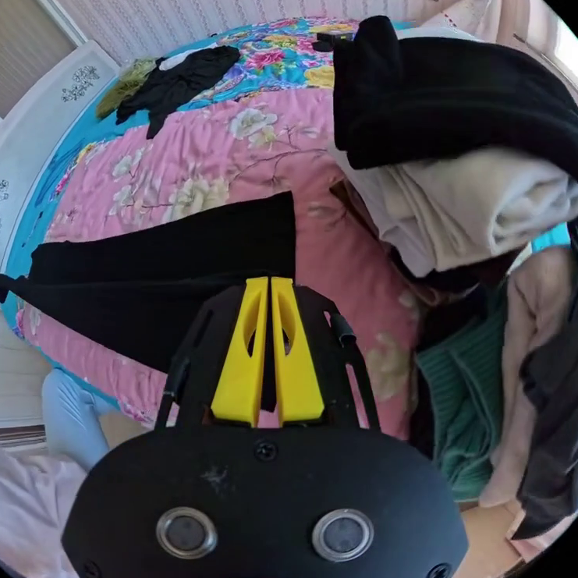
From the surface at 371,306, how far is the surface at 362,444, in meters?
They're about 0.297m apart.
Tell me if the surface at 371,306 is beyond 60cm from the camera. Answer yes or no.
no
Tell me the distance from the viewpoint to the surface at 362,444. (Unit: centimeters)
Roughly 4.8cm from the viewpoint.
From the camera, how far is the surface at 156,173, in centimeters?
Approximately 46.7cm.
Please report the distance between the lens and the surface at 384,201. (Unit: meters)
It's about 0.219m away.
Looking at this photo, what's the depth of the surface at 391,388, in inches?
It's 11.6in away.
